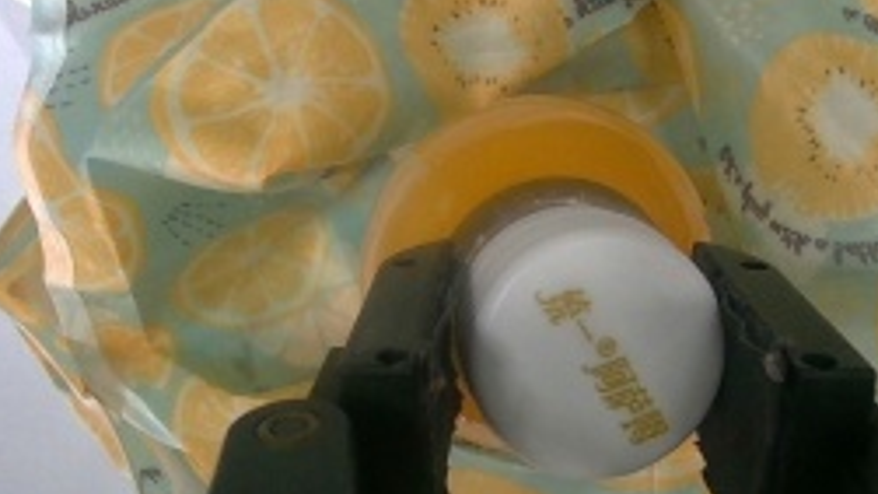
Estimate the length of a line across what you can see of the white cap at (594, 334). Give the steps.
Physical size ≈ 3.2 cm
Edges: (459, 334), (722, 334)
Size in pixels = 722 - 459 = 263 px
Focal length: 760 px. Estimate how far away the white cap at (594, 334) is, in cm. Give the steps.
Depth = focal length · physical size / size in pixels = 760 · 3.2 / 263 = 9.2 cm
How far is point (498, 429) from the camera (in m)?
0.094
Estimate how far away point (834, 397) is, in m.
0.076
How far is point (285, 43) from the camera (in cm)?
15.2
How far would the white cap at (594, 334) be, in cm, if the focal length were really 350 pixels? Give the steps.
Depth = focal length · physical size / size in pixels = 350 · 3.2 / 263 = 4.3 cm
